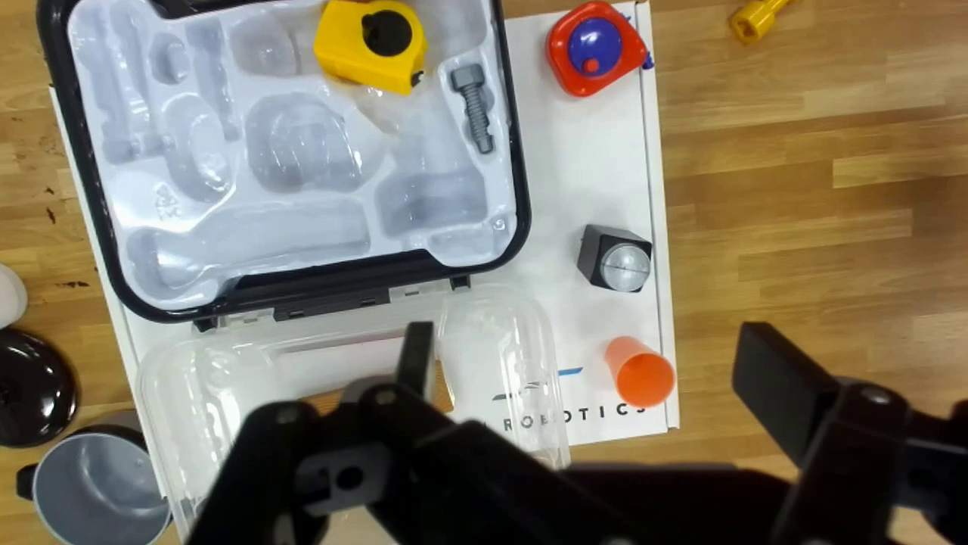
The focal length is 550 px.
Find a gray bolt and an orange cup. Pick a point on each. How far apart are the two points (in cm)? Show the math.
Gray bolt: pixel (469, 74), depth ≈ 33.7 cm
Orange cup: pixel (643, 373), depth ≈ 38.4 cm
Gap across the image ≈ 22.4 cm
Depth gap = 38.4 − 33.7 = 4.7 cm
Straight-line distance = √(gap across the image² + depth gap²) = √(22.4² + 4.7²) = 22.9 cm
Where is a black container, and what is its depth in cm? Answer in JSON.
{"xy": [351, 284], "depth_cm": 37.4}
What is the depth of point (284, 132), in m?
0.38
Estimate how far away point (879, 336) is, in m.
0.56
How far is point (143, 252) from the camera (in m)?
0.36
